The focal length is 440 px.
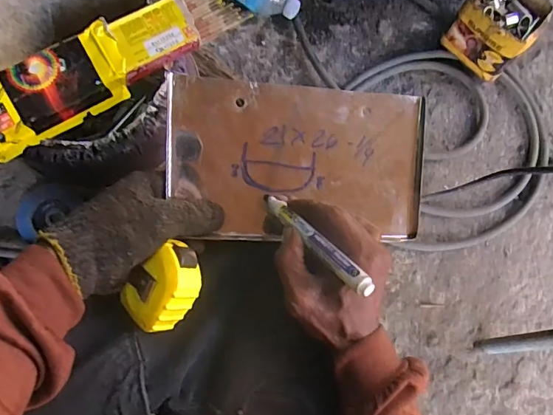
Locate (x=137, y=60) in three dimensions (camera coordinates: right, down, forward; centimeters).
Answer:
(-12.4, -13.1, 40.1)

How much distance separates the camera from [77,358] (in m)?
0.340

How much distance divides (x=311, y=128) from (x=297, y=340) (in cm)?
18.7

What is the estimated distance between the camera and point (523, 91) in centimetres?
71.9

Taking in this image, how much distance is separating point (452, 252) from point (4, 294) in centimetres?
59.1

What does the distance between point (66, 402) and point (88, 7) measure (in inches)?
16.06

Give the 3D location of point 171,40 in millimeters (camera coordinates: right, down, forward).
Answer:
(-94, -151, 402)

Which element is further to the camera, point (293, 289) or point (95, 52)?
point (95, 52)

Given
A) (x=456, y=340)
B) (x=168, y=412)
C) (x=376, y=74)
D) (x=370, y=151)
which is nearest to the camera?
(x=168, y=412)

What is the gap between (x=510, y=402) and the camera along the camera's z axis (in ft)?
2.083

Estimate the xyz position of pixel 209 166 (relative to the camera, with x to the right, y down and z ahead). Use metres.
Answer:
(-0.058, -0.036, 0.388)

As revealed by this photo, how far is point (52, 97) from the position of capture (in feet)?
1.303

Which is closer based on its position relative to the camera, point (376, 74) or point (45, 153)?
point (45, 153)

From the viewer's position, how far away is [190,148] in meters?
0.380

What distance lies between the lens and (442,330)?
654 mm

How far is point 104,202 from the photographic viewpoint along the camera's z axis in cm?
33.4

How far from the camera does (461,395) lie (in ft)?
2.091

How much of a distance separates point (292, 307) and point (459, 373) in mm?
436

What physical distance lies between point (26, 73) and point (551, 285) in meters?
0.738

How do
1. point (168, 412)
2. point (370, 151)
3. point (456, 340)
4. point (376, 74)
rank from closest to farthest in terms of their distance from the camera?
point (168, 412)
point (370, 151)
point (456, 340)
point (376, 74)

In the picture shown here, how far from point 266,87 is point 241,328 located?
21.1cm

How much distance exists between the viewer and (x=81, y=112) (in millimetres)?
405

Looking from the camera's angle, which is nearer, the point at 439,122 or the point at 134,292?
the point at 134,292
